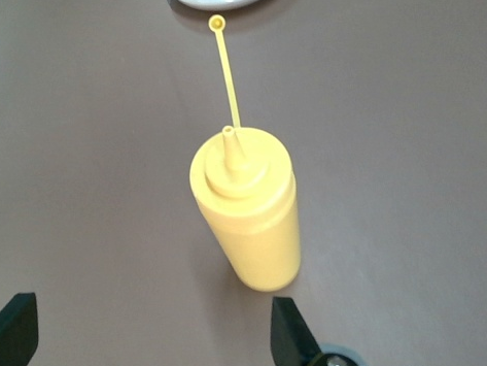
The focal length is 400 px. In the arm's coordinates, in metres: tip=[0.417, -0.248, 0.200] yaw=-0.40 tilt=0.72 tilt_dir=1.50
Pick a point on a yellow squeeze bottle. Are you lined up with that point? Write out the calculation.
Yellow squeeze bottle: pixel (242, 181)
Going straight down, the gripper lands at: (238, 356)
Gap right in the picture ≈ 0.037 m
Gap up in the picture ≈ 0.068 m
Picture right, in the arm's axes = (cos(yaw), sin(yaw)) = (cos(-0.40), sin(-0.40)) = (0.921, -0.389)
Picture up, in the arm's axes = (-sin(yaw), cos(yaw)) = (0.389, 0.921)
Move = gap right × picture right + gap up × picture up = 0.037 × (0.921, -0.389) + 0.068 × (0.389, 0.921) = (0.061, 0.048) m
New position = tip + move = (0.417, -0.248) + (0.061, 0.048) = (0.478, -0.200) m
Length of the move = √(0.061² + 0.048²) = 0.078 m
Lined up (within 0.02 m)? 0.078 ≥ 0.02, so no
